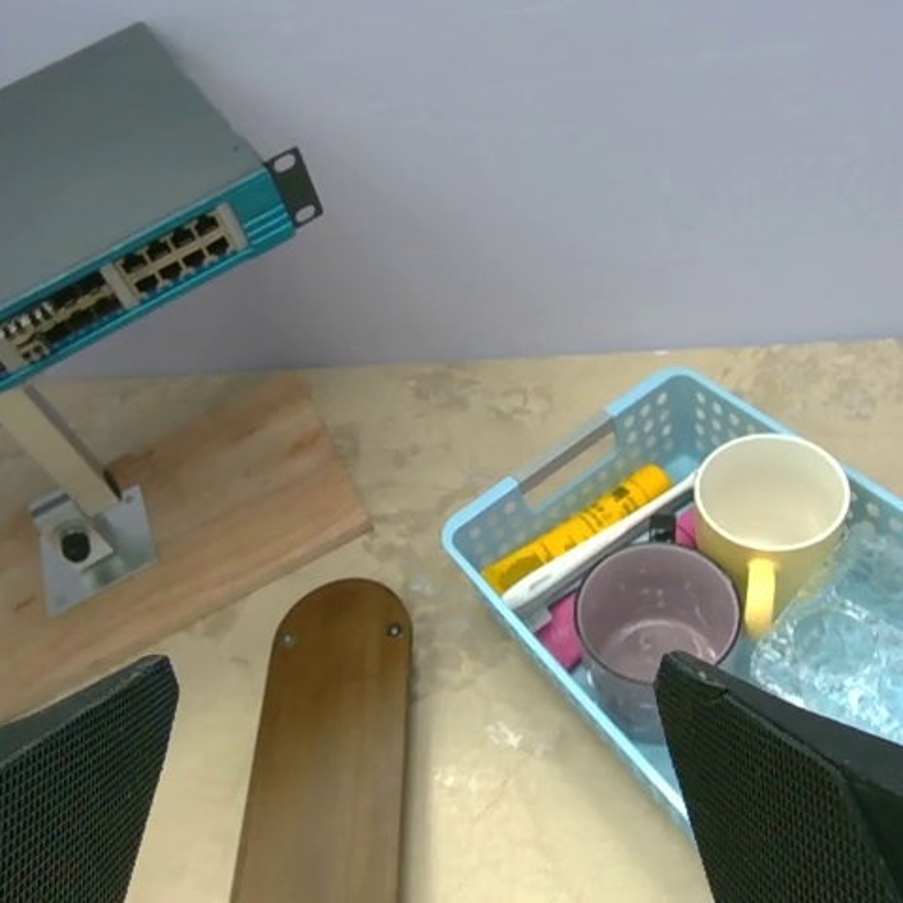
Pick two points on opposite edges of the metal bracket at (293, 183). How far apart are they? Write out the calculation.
True size ≈ 4.0 cm
Endpoints: (280, 153), (311, 221)
Size in pixels = √((311 - 280)² + (221 - 153)²) = 75 px
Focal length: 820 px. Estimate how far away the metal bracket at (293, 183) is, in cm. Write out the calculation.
Distance = focal length × true size / size in pixels = 820 × 4.0 / 75 = 43.7 cm
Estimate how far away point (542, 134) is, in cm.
58.2
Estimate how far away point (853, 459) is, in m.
0.573
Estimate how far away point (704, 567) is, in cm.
45.5
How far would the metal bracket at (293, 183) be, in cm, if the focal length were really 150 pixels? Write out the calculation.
Distance = focal length × true size / size in pixels = 150 × 4.0 / 75 = 8.0 cm
